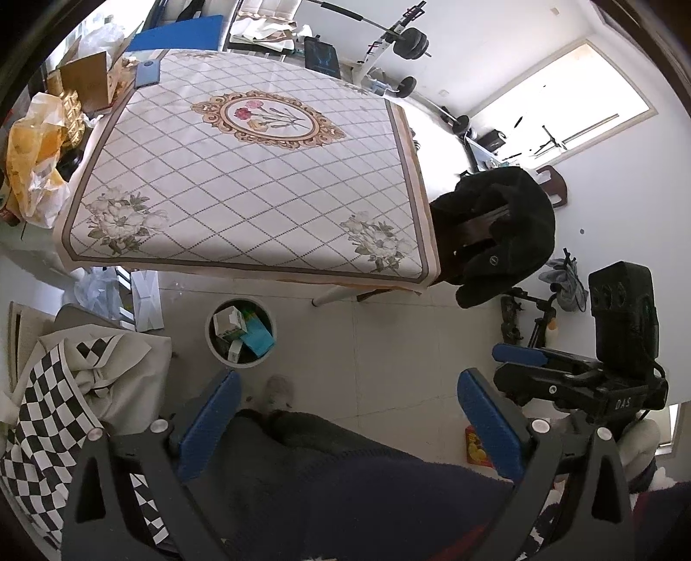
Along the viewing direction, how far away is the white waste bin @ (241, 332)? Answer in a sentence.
It's 813 mm away.
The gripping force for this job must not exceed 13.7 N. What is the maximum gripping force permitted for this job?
13.7 N.
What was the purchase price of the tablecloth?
The price of the tablecloth cannot be determined from the photo.
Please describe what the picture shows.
The picture shows a cluttered room with a cloth-covered table, a bin on the tiled floor, exercise weights in the background and dark gripper jaws with blue pads in the foreground.
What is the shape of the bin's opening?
It is round.
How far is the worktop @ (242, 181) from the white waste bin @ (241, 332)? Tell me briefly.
Estimated: 538 mm.
